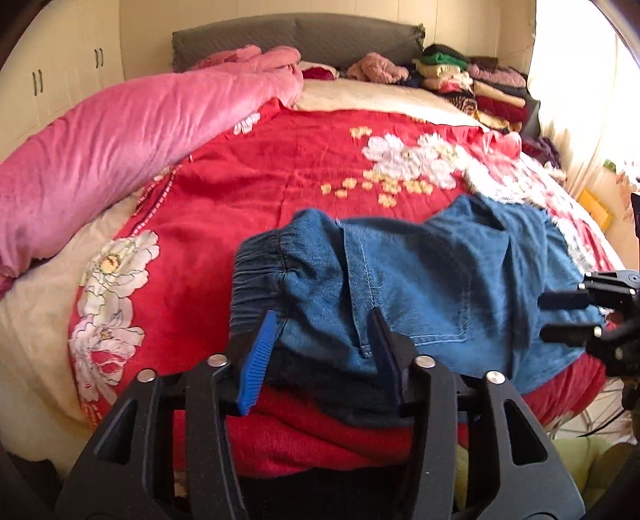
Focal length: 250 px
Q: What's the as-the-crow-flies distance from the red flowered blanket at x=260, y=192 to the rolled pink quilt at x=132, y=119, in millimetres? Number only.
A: 266
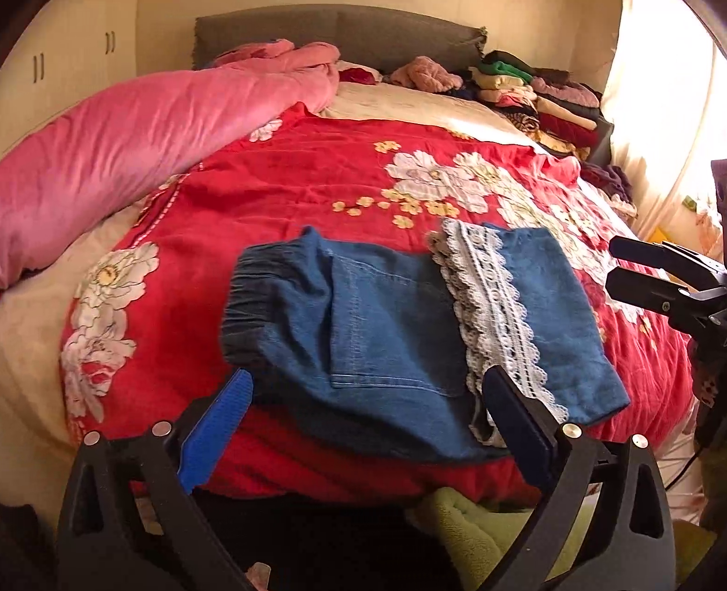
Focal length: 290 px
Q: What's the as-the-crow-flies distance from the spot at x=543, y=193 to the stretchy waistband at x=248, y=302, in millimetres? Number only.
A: 576
